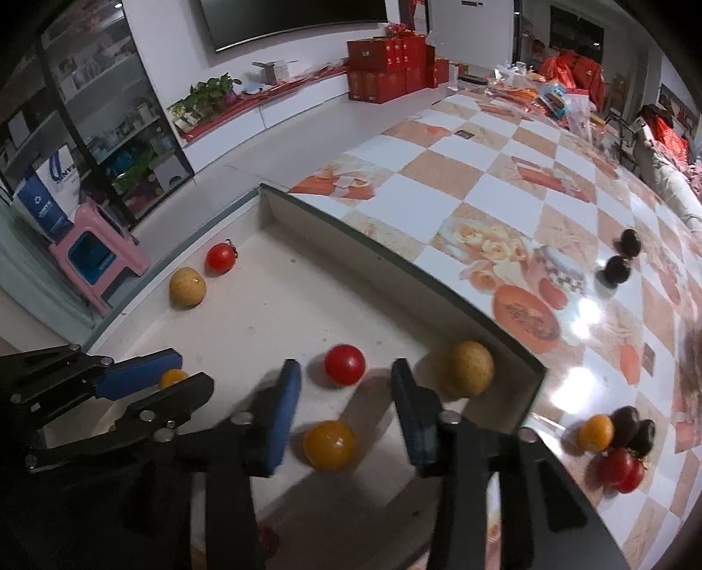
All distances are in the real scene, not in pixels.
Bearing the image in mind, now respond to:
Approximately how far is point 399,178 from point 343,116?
1.78 meters

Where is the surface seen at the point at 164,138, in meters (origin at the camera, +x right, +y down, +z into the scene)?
(-0.994, -0.895, 1.042)

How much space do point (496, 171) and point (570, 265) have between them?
0.12m

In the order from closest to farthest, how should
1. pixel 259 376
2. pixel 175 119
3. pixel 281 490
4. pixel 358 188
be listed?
pixel 281 490 → pixel 259 376 → pixel 358 188 → pixel 175 119

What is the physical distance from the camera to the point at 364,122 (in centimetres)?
147.7

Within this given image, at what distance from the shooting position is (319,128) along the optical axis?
1481mm

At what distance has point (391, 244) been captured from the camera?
0.18 metres

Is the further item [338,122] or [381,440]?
[338,122]

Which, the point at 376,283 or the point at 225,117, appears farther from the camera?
the point at 225,117

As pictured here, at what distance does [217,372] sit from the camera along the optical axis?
139 millimetres

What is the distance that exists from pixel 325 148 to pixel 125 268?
124.5 cm

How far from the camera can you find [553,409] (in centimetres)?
10.8

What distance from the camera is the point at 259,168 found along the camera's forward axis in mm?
1294

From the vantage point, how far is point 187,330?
6.16 inches

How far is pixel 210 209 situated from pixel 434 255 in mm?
1300

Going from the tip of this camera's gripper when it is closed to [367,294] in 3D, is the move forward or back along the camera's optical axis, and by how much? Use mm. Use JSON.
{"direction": "forward", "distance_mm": 25}

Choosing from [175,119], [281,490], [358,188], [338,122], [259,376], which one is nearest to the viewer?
[281,490]

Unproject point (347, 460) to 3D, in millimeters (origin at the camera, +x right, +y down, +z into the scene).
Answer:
(1, 66, 97)

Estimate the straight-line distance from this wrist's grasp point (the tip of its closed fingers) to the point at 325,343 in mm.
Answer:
22

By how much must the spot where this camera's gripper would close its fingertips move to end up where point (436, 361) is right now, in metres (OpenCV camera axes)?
(0.046, -0.005, 0.001)

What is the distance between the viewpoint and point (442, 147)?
244mm

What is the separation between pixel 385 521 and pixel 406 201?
8.42 inches

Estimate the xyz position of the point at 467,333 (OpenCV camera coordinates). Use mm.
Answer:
(58, 16, 118)

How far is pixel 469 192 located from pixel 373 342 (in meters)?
0.16

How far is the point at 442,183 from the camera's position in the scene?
210 millimetres

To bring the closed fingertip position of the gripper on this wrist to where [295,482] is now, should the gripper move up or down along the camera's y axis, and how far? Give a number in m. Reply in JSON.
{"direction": "down", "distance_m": 0.050}

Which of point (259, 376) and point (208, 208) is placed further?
point (208, 208)
